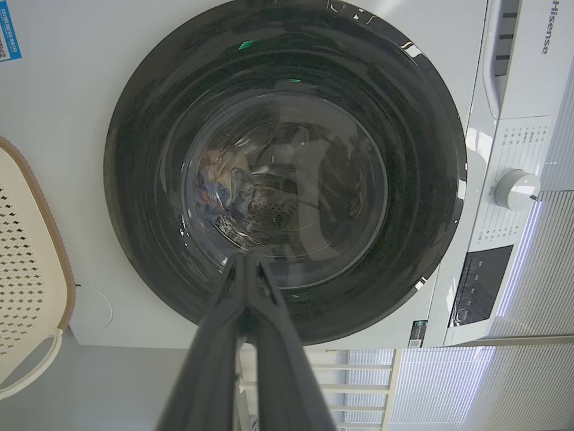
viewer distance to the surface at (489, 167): 15.1 in
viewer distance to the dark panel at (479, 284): 18.2 in
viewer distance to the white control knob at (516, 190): 15.2 in
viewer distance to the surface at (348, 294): 17.2 in
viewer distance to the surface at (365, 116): 13.8 in
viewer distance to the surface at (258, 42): 11.8 in
